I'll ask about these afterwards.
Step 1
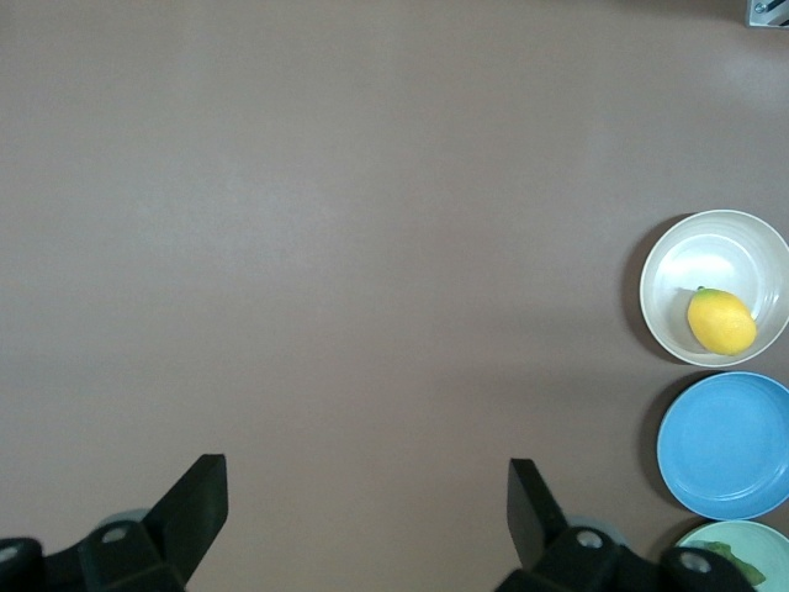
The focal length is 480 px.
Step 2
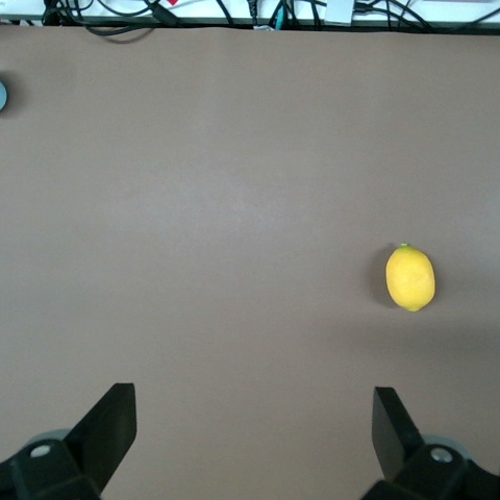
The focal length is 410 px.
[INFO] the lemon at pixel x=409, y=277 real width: 6.5 centimeters
